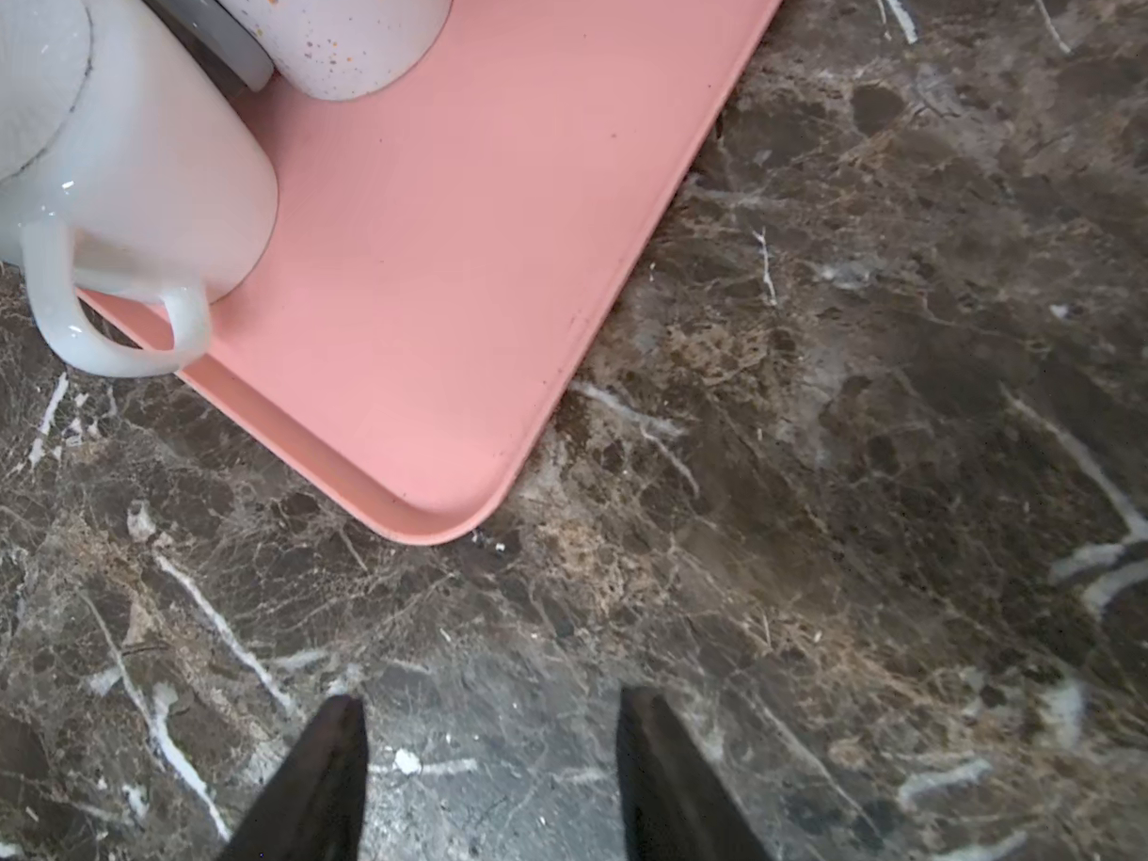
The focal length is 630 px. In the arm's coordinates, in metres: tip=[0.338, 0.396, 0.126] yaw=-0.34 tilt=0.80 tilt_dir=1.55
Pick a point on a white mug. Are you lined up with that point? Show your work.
White mug: pixel (89, 128)
Where the gripper would land, going straight down: (594, 639)
Error right in the image ~ -0.128 m
Error up in the image ~ 0.136 m
Image right, in the arm's axes = (cos(yaw), sin(yaw)) = (cos(-0.34), sin(-0.34)) = (0.943, -0.333)
Image up, in the arm's axes = (-sin(yaw), cos(yaw)) = (0.333, 0.943)
Move = error right * image right + error up * image up = -0.128 * (0.943, -0.333) + 0.136 * (0.333, 0.943) = (-0.075, 0.171) m
New position = tip + move = (0.338, 0.396) + (-0.075, 0.171) = (0.263, 0.567) m
Length of the move = sqrt((-0.075)**2 + 0.171**2) = 0.187 m
Lined up (within 0.02 m)? 0.187 >= 0.02, so no
